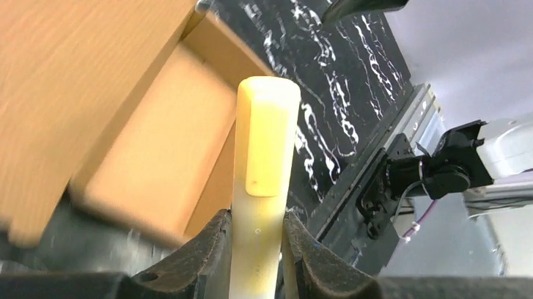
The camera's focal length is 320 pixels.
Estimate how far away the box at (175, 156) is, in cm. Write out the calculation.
Real span ≈ 18.6 cm
Opposite edges: (127, 225), (250, 50)
Span in the image = √((250 − 127)² + (225 − 50)²) = 214 px
Distance = focal length × real span ÷ span in the image = 320 × 18.6 ÷ 214 = 27.8 cm
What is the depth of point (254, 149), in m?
0.12
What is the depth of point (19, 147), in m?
0.15
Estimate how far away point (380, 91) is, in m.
0.55
